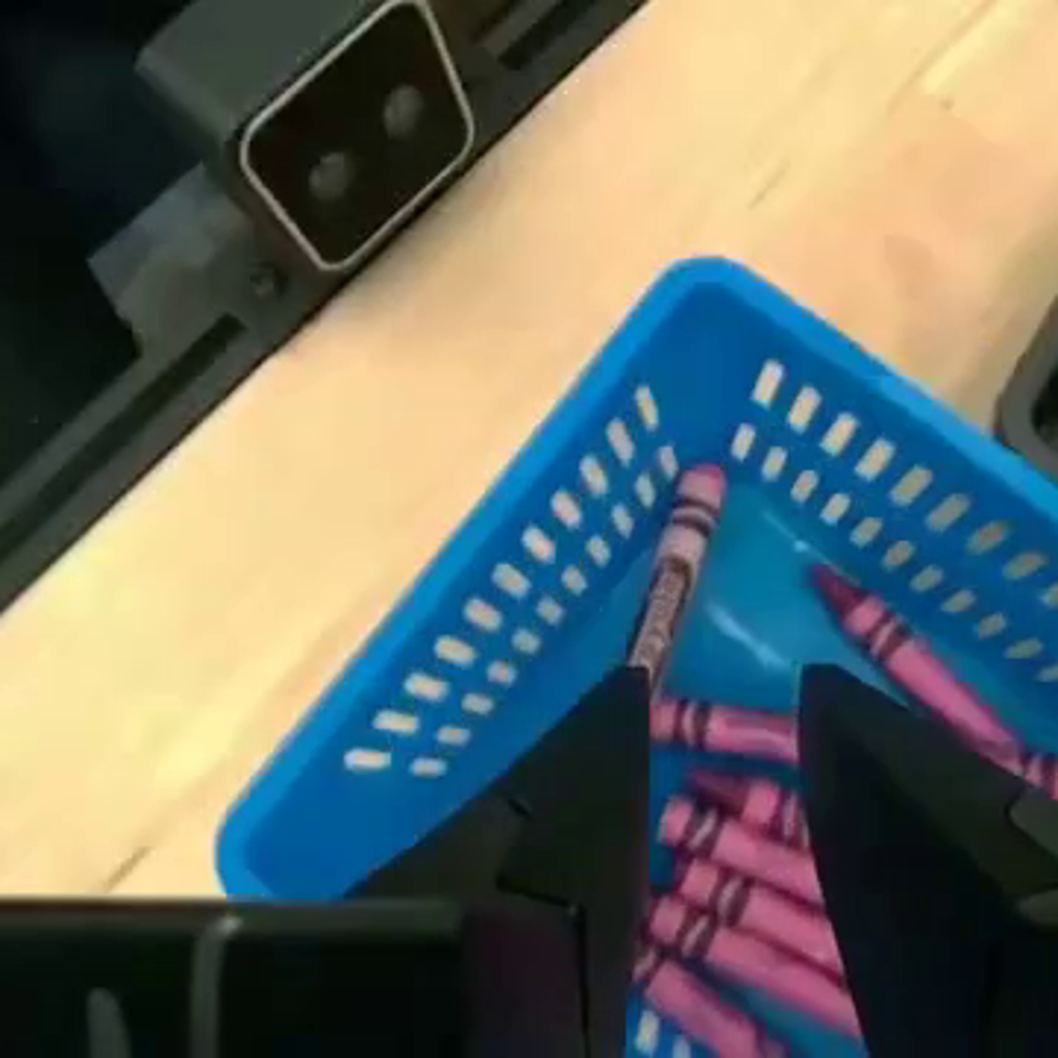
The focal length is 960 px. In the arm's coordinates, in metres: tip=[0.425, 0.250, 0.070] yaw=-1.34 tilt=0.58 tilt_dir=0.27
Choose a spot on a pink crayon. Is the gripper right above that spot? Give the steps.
Pink crayon: pixel (680, 924)
Where the gripper would land: (711, 713)
Error right in the image ~ -0.007 m
Error up in the image ~ -0.037 m
Image right, in the arm's axes = (cos(yaw), sin(yaw)) = (cos(-1.34), sin(-1.34)) = (0.229, -0.973)
Image up, in the arm's axes = (-sin(yaw), cos(yaw)) = (0.973, 0.229)
Move = error right * image right + error up * image up = -0.007 * (0.229, -0.973) + (-0.037) * (0.973, 0.229) = (-0.038, -0.002) m
Goal = tip + move = (0.425, 0.250) + (-0.038, -0.002) = (0.387, 0.248) m
Length of the move = sqrt((-0.038)**2 + (-0.002)**2) = 0.038 m
Lined up (within 0.02 m)? 0.038 >= 0.02, so no
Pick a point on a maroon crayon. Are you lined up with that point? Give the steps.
Maroon crayon: pixel (697, 724)
Where the gripper would land: (711, 713)
Error right in the image ~ -0.002 m
Error up in the image ~ -0.001 m
Image right, in the arm's axes = (cos(yaw), sin(yaw)) = (cos(-1.34), sin(-1.34)) = (0.229, -0.973)
Image up, in the arm's axes = (-sin(yaw), cos(yaw)) = (0.973, 0.229)
Move = error right * image right + error up * image up = -0.002 * (0.229, -0.973) + (-0.001) * (0.973, 0.229) = (-0.001, 0.002) m
Goal = tip + move = (0.425, 0.250) + (-0.001, 0.002) = (0.424, 0.252) m
Length of the move = sqrt((-0.001)**2 + 0.002**2) = 0.002 m
Lined up (within 0.02 m)? 0.002 < 0.02, so yes
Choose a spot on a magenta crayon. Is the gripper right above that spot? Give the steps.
Magenta crayon: pixel (756, 909)
Where the gripper would land: (711, 713)
Error right in the image ~ 0.007 m
Error up in the image ~ -0.035 m
Image right, in the arm's axes = (cos(yaw), sin(yaw)) = (cos(-1.34), sin(-1.34)) = (0.229, -0.973)
Image up, in the arm's axes = (-sin(yaw), cos(yaw)) = (0.973, 0.229)
Move = error right * image right + error up * image up = 0.007 * (0.229, -0.973) + (-0.035) * (0.973, 0.229) = (-0.032, -0.015) m
Goal = tip + move = (0.425, 0.250) + (-0.032, -0.015) = (0.393, 0.235) m
Length of the move = sqrt((-0.032)**2 + (-0.015)**2) = 0.035 m
Lined up (within 0.02 m)? 0.035 >= 0.02, so no
